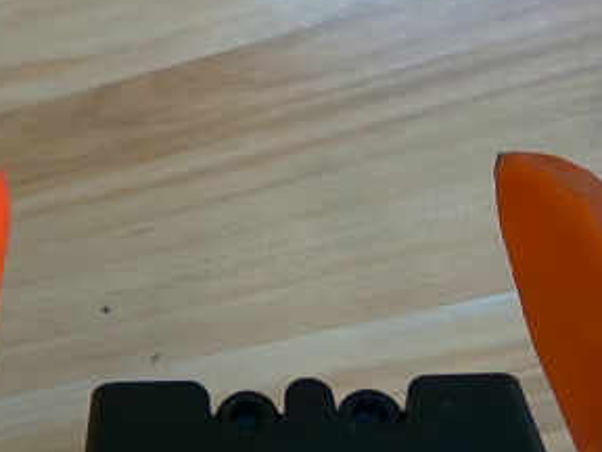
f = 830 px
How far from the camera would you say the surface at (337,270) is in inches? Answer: 13.8 in
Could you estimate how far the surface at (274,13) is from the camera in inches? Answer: 11.1 in
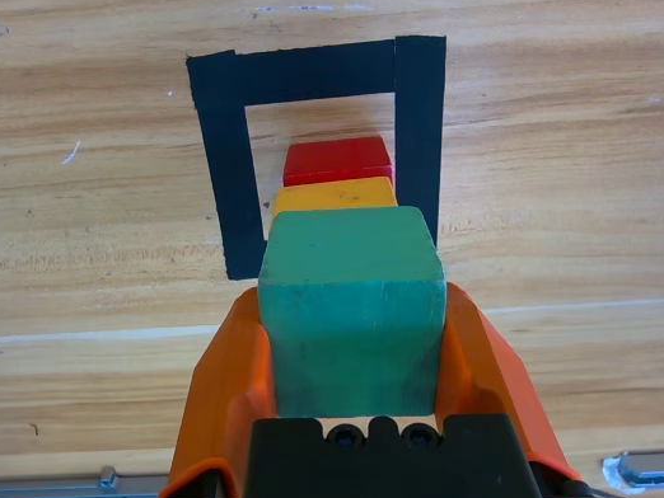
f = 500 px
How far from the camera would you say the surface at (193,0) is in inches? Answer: 7.5 in
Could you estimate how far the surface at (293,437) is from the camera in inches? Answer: 3.0 in
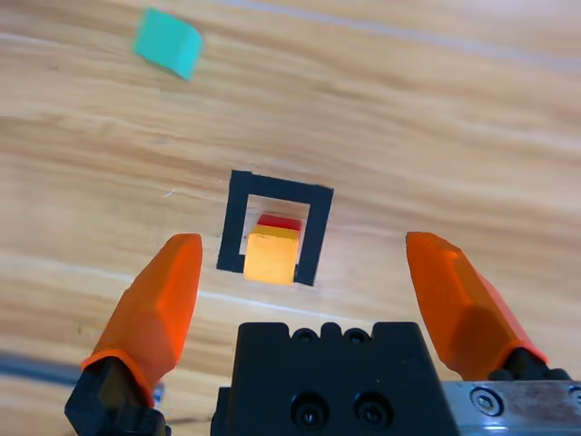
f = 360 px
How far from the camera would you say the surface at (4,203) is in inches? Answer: 14.3 in
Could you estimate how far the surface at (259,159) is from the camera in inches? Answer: 13.8 in
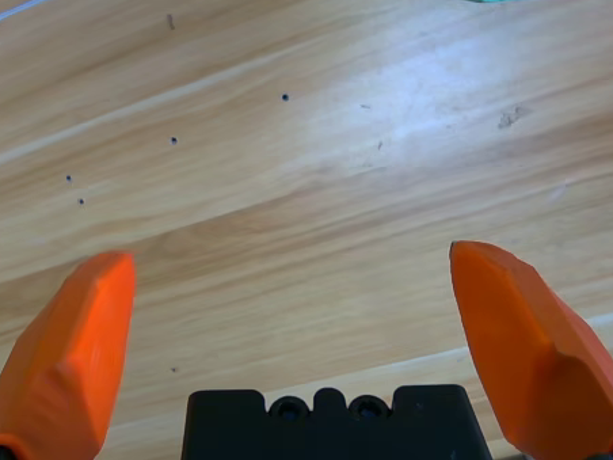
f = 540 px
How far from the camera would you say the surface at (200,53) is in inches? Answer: 10.9 in
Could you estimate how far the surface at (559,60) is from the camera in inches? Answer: 11.1 in
